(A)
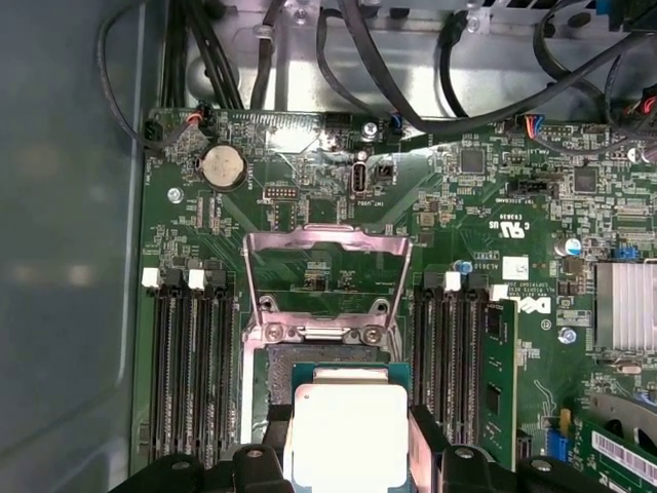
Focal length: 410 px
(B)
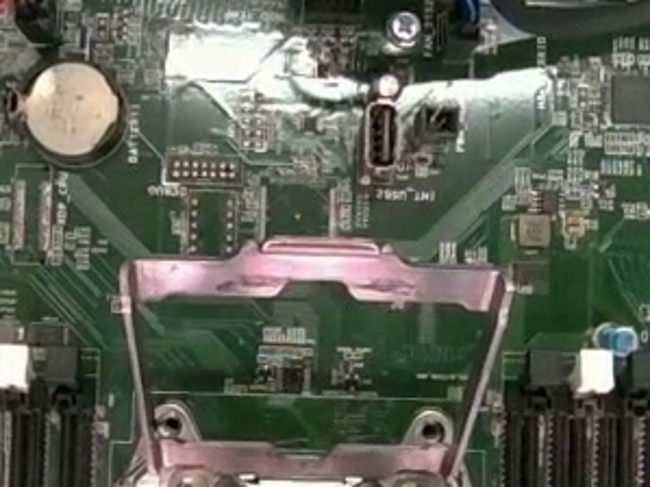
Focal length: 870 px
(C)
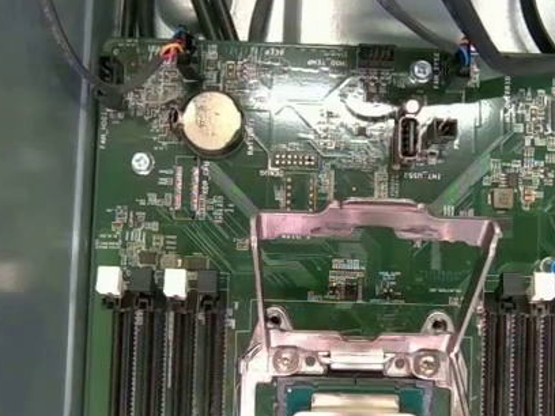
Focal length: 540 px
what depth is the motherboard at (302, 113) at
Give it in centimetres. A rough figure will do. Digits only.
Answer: 19
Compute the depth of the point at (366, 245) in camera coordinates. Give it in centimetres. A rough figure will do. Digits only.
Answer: 18
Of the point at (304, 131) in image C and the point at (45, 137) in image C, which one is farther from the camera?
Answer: point at (304, 131) in image C
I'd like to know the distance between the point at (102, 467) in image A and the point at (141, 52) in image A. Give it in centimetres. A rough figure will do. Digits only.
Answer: 19
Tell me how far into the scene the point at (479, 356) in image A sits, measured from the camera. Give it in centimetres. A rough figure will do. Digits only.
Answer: 19
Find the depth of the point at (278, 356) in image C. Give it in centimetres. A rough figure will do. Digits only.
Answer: 17
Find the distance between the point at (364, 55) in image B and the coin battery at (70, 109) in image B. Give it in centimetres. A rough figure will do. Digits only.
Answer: 6
